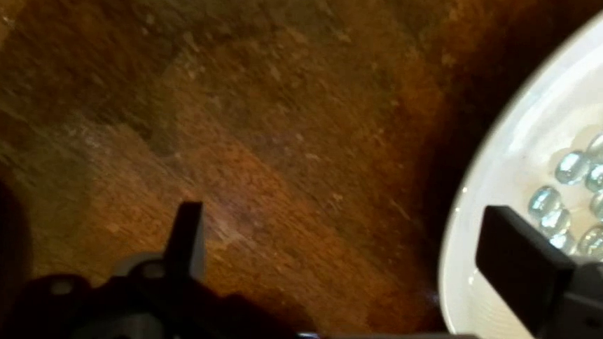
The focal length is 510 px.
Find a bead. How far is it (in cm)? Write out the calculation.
Position in the image: (573, 167)
Endpoints: (561, 183), (584, 154)
Span in the image = sqrt((584 - 561)**2 + (183 - 154)**2) = 37 px
Real span ~ 1.7 cm
Depth = focal length * real span / span in the image = 510 * 1.7 / 37 = 23.4 cm
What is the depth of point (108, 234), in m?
0.194
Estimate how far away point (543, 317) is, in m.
0.128
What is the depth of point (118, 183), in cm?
18.6
